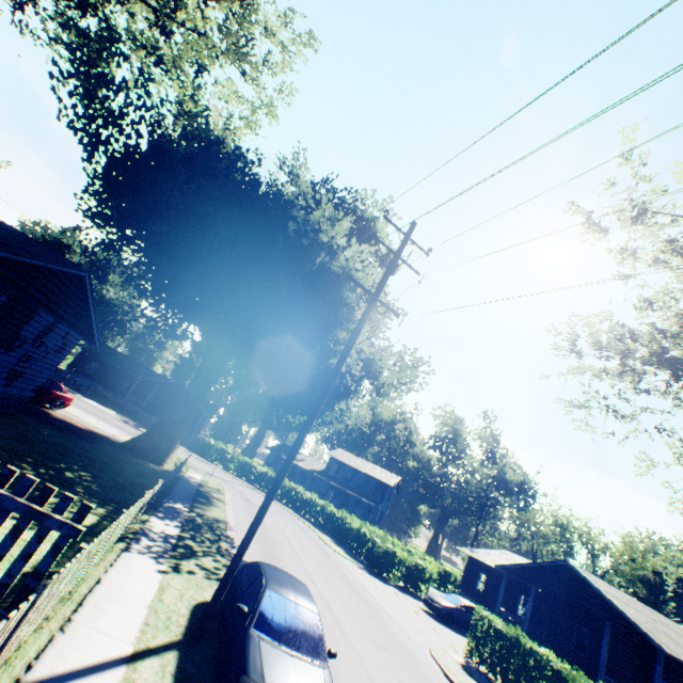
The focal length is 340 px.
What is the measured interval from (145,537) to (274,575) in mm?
5180

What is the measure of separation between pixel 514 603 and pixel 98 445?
34393mm

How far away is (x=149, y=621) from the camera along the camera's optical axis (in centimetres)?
660

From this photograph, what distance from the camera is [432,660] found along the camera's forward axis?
43.7 feet

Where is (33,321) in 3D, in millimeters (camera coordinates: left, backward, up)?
(12566, -13938, 806)

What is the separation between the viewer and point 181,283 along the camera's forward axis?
18922 millimetres

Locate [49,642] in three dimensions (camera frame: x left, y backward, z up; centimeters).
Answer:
(426, -499, -440)

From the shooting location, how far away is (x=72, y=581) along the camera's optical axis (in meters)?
5.83

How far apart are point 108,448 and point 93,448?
1865mm

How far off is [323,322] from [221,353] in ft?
31.1

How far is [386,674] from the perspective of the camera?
32.8ft

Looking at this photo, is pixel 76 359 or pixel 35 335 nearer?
pixel 35 335

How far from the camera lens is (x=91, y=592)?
6.53m

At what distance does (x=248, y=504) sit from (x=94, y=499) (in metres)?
16.1

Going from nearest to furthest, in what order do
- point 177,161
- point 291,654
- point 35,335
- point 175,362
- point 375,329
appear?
1. point 291,654
2. point 35,335
3. point 177,161
4. point 375,329
5. point 175,362

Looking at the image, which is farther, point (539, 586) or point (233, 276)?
point (539, 586)

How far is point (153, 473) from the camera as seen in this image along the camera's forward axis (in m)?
19.2

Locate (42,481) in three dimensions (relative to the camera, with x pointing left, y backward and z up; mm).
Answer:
(9177, -10469, -4302)

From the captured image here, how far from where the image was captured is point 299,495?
38469mm

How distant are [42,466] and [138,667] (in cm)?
939

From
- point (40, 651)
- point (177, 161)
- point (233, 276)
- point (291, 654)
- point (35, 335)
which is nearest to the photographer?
point (40, 651)

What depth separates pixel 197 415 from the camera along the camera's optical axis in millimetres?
53094

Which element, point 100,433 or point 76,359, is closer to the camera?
point 100,433
